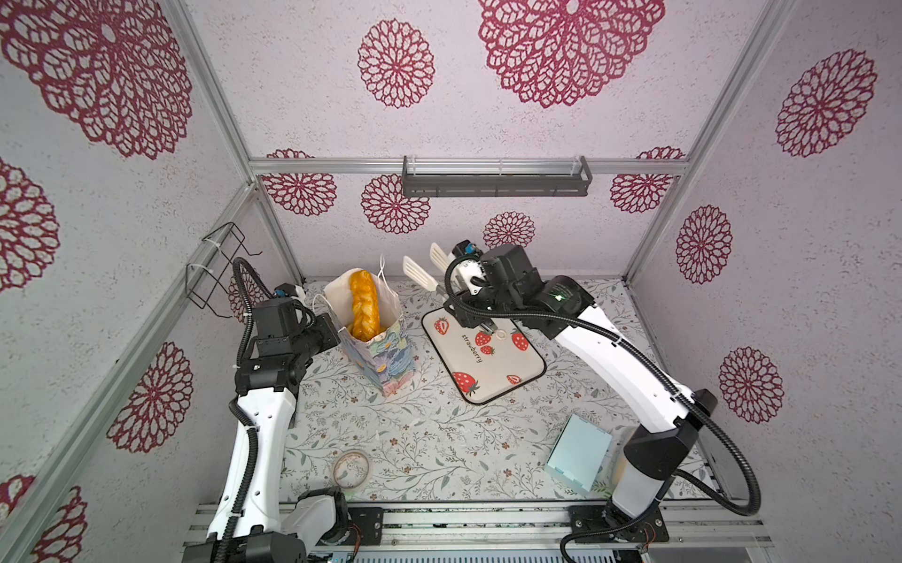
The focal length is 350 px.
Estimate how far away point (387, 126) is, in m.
0.881
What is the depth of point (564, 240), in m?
1.172
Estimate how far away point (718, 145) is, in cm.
87.7
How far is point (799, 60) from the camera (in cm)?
67.4
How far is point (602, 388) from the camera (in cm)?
97.6
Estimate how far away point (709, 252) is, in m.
0.916
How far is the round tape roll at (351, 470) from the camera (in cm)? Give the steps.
Endpoints: (333, 470), (369, 470)
Real size ≈ 8.7 cm
Size in pixels = 369 - 333 = 36 px
Distance = focal length × real size / size in pixels = 350 × 8.7 / 36 = 84.6 cm
